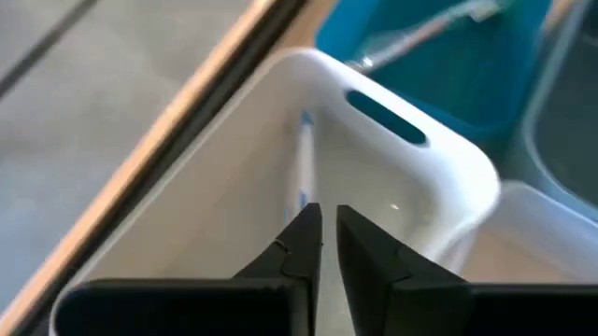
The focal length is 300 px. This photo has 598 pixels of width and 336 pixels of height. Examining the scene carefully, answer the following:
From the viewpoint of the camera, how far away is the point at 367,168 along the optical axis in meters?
0.235

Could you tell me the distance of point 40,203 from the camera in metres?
1.104

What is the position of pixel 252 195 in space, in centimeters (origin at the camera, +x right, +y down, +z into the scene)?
(-3.8, 2.0, 24.2)

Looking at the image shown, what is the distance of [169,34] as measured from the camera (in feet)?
4.578

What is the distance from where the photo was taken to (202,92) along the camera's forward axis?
0.822 feet

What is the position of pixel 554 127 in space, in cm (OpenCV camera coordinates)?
(20.8, -3.5, 24.5)

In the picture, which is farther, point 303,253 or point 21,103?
point 21,103

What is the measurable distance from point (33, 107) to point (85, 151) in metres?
0.366

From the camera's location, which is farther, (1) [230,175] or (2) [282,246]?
(1) [230,175]

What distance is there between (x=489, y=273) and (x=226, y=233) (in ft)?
0.644

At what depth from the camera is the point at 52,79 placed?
52.31 inches

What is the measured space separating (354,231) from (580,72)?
297 mm

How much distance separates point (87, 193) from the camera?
3.638 ft

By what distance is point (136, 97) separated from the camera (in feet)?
4.131

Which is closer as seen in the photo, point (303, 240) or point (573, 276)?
point (303, 240)

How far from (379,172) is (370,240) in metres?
0.164

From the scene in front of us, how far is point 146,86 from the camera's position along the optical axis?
1.280 m
